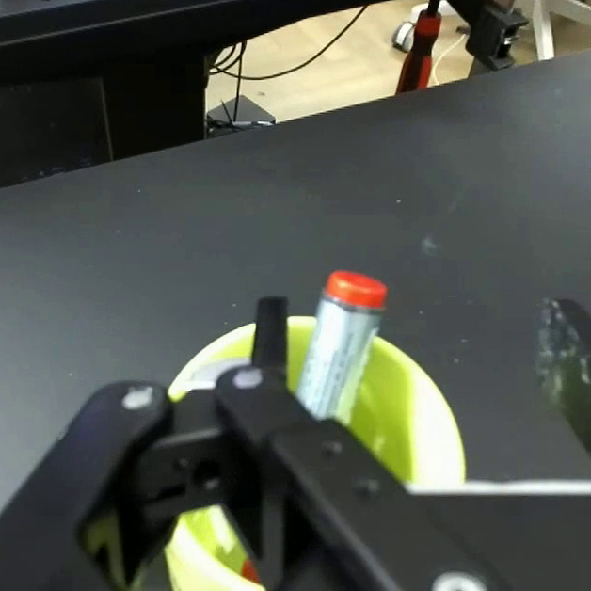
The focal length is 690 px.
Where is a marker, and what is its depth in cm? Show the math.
Position in the image: (347, 311)
Edges: (311, 338), (368, 354)
Apparent span = sqrt((368 - 311)**2 + (354 - 338)**2) = 59 px
Actual span ~ 1.7 cm
Distance from the camera = focal length * actual span / apparent span = 690 * 1.7 / 59 = 19.9 cm
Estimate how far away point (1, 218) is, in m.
0.35
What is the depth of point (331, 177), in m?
0.40
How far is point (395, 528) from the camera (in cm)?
7.8
